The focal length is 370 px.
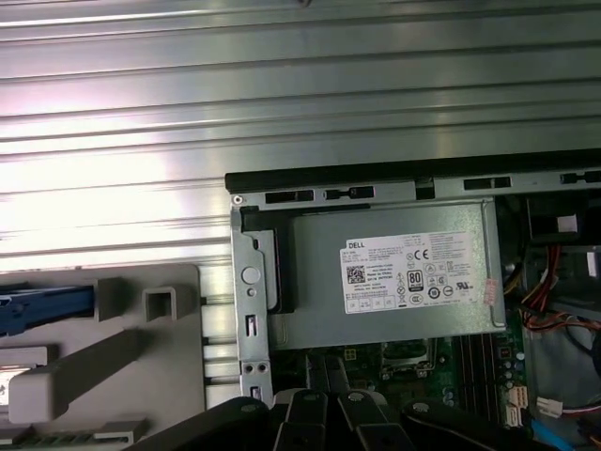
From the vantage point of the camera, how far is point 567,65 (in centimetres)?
38.7

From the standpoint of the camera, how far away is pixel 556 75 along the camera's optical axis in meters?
0.387

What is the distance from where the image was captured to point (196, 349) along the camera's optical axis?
36.4 centimetres

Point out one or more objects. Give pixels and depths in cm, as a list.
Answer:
- disk (48, 309): 27.3 cm

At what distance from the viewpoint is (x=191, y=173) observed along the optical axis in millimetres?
378

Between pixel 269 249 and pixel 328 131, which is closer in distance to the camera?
pixel 269 249

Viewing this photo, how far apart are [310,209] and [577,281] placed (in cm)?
31.0

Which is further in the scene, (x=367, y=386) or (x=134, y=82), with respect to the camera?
(x=134, y=82)

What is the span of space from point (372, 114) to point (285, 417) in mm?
337

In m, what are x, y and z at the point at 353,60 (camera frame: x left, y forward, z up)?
(-0.055, 0.385, 0.177)

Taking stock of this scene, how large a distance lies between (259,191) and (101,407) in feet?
0.991

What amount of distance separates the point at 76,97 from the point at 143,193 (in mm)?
124

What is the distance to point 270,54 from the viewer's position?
0.385m

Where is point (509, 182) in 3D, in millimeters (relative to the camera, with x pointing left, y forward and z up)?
(-118, 209, 27)

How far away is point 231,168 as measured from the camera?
1.242 ft

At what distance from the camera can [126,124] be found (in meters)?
0.380

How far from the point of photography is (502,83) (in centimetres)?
38.6

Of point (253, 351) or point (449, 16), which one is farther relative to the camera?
point (449, 16)
